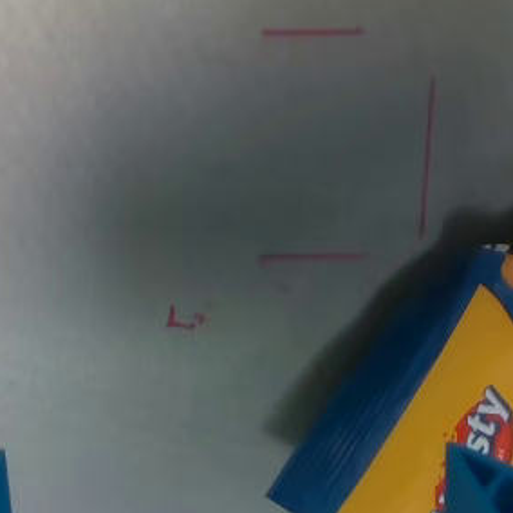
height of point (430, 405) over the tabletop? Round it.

3cm.

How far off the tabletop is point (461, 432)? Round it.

3cm.

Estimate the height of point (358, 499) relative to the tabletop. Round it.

4cm.

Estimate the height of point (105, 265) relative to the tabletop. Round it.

0cm.

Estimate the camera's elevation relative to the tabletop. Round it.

33cm.

